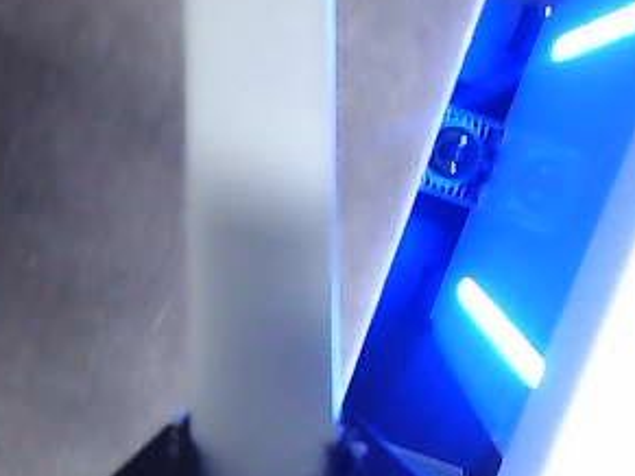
lens-to-handle at x=260, y=160 distance (inches): 4.5
nearest to cam (point x=378, y=269|point x=300, y=55): point x=300, y=55
point x=437, y=101 compared to point x=262, y=420, nearer: point x=262, y=420
point x=5, y=457 distance from lens (inches): 8.3
Distance (point x=5, y=457, point x=262, y=420) (inches): 4.7
point x=633, y=171 distance from lens (inches): 9.4
